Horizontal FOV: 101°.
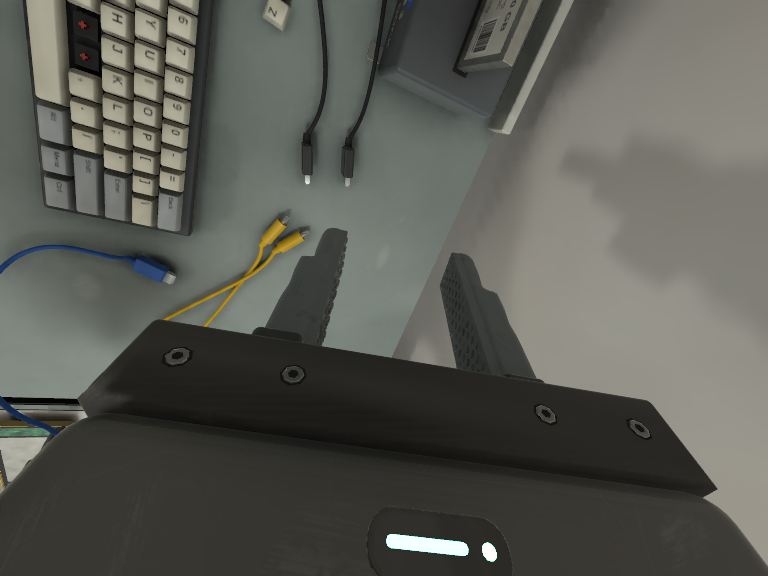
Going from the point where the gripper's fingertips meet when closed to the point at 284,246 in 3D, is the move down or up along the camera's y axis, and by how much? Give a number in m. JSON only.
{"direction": "up", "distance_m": 0.032}

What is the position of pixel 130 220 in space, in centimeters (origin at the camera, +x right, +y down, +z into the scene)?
(-23.4, -6.2, 29.1)

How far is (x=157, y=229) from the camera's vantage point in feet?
0.987

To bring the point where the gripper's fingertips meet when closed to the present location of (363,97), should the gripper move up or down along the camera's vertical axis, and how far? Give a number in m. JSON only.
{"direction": "up", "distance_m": 0.171}

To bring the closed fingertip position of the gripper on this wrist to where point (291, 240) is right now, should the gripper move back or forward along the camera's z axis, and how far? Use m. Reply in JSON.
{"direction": "forward", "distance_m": 0.194}

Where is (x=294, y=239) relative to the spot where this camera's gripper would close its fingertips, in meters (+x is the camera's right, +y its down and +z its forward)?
(-0.104, -0.039, 0.194)

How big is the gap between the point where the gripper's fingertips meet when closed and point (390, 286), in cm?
27.4

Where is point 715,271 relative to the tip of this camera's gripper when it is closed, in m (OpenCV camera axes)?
(0.208, 0.003, 0.051)

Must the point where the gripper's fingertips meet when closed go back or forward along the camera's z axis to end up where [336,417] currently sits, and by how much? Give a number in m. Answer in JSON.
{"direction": "back", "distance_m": 0.098}

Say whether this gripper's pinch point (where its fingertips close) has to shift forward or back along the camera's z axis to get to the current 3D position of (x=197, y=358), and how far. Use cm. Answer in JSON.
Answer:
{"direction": "back", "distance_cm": 9.5}

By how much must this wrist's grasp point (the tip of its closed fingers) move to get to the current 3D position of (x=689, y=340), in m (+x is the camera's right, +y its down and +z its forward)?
(0.198, 0.049, 0.059)

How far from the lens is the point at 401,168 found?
35.0cm

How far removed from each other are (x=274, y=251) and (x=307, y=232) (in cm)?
4.2

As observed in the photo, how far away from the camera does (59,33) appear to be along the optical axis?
0.214m

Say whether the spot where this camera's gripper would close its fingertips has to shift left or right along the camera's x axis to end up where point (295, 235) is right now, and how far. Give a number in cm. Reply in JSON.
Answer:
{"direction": "left", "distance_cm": 10.3}

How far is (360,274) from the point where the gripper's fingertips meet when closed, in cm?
25.5

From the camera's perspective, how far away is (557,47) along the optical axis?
1.135ft

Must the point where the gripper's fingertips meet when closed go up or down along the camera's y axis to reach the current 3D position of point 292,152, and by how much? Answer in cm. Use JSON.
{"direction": "up", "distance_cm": 12.1}
